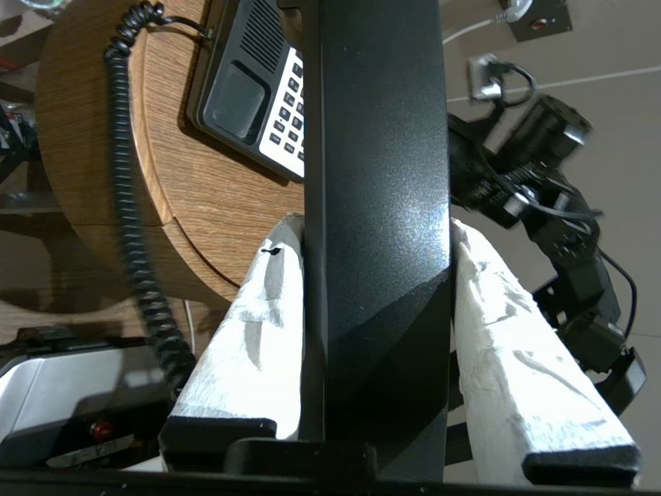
**Give a pixel on the phone handset, and its distance along the optical axis in cm.**
(376, 207), 10.2 centimetres

**Depth to point (277, 173), please.**
45.9 centimetres

